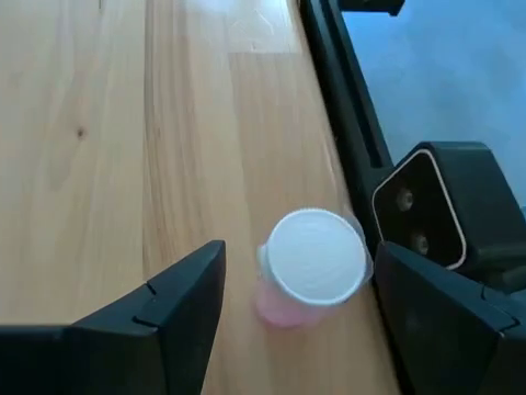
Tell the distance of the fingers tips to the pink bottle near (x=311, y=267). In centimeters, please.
1.6
